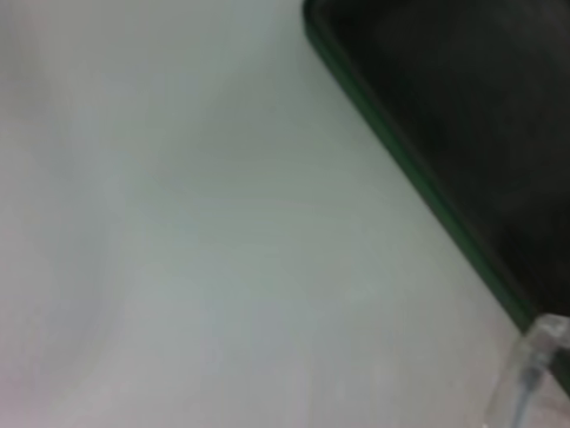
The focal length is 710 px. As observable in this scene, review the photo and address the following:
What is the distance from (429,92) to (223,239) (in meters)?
0.081

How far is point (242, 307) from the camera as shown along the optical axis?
0.725 ft

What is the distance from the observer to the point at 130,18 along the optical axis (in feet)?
0.851

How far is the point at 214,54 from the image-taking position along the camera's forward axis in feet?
0.825

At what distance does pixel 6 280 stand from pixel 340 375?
4.37 inches

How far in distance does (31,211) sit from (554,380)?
17.1 centimetres

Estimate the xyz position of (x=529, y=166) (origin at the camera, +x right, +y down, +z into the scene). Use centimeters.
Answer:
(7.4, -1.4, 21.8)

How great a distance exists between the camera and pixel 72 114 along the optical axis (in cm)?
24.9

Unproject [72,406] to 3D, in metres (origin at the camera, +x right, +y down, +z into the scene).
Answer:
(-0.064, 0.058, 0.217)

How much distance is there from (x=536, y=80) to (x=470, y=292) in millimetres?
70

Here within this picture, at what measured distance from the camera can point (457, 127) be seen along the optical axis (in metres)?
0.223

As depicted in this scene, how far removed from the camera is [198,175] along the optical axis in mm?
237

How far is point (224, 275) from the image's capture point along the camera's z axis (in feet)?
0.737

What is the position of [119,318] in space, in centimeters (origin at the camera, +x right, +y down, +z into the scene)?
(-5.2, 3.3, 22.4)

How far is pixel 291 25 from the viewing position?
25.2 cm

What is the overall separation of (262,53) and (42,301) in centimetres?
11.1

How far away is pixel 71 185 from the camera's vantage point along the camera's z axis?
0.788ft
